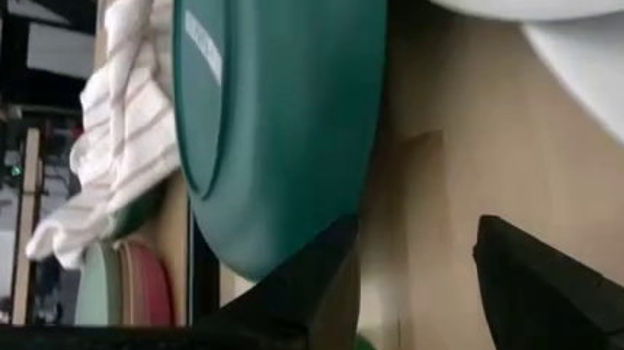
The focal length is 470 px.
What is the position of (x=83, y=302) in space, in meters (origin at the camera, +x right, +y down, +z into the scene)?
(-0.247, 0.139, 0.546)

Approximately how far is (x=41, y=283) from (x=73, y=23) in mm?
1802

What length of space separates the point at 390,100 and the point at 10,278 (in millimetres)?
3066

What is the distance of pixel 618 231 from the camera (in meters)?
0.116

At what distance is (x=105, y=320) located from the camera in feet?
1.429

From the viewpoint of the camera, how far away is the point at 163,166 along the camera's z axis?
0.444m

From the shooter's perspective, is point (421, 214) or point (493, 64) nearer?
point (493, 64)

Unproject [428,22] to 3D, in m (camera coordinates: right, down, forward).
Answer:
(0.047, -0.062, 0.184)

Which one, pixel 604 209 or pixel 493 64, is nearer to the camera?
pixel 604 209

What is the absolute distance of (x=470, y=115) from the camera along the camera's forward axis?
0.162 m

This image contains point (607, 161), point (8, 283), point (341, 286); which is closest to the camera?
point (341, 286)

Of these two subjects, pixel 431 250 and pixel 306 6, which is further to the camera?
pixel 431 250

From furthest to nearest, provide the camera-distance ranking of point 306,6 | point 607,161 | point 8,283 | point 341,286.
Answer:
1. point 8,283
2. point 306,6
3. point 607,161
4. point 341,286

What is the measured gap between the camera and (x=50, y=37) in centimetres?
320.2

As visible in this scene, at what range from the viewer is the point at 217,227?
0.708ft

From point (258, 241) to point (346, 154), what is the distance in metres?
0.051

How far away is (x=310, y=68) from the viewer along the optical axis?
157mm

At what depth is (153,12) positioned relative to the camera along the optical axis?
493 mm

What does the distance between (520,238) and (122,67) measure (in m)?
0.437

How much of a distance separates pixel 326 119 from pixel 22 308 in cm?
286.4

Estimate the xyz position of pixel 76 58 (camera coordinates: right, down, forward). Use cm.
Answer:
(-156.8, -78.5, 331.3)

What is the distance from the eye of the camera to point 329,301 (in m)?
0.072

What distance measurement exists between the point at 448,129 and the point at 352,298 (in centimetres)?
9.6
